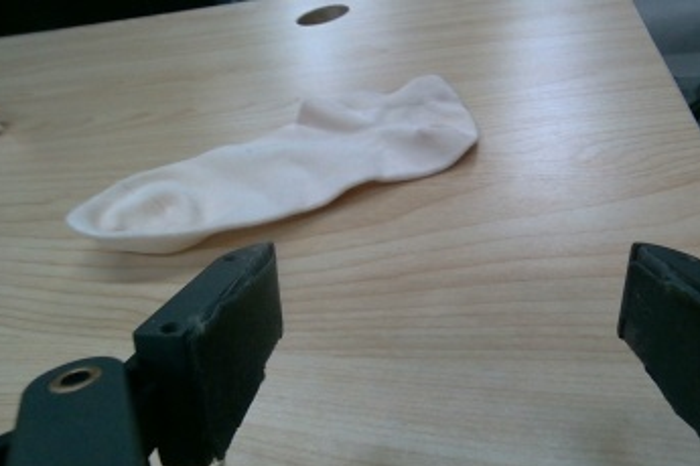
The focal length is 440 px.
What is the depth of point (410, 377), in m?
0.134
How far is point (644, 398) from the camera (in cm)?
11.8
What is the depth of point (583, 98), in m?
0.227
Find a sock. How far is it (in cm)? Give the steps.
Pixel: (364, 136)
Edge pixels: (71, 226), (466, 108)
Size in the image = sqrt((466 - 71)^2 + (226 - 108)^2) = 412 px
True size: about 19.9 cm
Depth = focal length * true size / size in the image = 440 * 19.9 / 412 = 21.3 cm
